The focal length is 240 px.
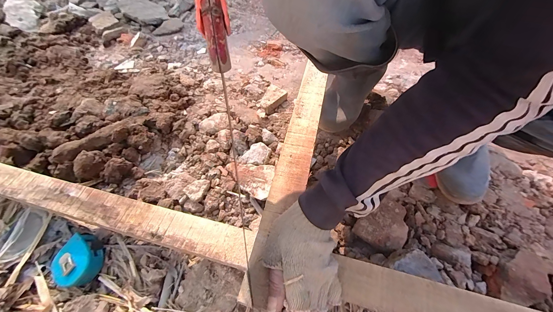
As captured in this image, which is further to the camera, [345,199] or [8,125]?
[8,125]

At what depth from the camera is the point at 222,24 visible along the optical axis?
0.223m

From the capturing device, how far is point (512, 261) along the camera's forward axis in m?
0.386

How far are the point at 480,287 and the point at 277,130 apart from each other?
0.479 metres

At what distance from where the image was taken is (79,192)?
42.3 cm

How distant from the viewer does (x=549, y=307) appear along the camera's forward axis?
0.386 m

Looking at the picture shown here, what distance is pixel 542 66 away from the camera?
0.500ft

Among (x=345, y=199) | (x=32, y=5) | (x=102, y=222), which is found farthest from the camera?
(x=32, y=5)

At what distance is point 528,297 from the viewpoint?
36.3cm

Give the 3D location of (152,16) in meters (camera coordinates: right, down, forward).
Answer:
(-0.468, -0.528, 0.896)

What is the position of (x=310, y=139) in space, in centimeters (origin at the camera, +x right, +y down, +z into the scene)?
(6.1, -3.0, 42.9)

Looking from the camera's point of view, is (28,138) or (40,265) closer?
(40,265)

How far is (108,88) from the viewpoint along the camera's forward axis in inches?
26.39

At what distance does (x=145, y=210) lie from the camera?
0.400 m

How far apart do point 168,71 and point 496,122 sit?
0.792 metres

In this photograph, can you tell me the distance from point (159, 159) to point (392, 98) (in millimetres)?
627

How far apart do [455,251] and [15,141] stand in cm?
95.3

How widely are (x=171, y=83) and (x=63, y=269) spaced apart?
499 millimetres

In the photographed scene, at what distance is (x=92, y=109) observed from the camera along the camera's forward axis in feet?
2.027

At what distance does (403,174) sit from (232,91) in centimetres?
54.6

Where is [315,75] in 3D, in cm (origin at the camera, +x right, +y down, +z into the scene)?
(8.7, -18.0, 53.3)

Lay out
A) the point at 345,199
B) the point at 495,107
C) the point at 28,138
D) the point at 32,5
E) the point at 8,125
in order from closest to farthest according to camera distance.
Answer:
1. the point at 495,107
2. the point at 345,199
3. the point at 28,138
4. the point at 8,125
5. the point at 32,5

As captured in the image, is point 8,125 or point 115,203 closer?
point 115,203
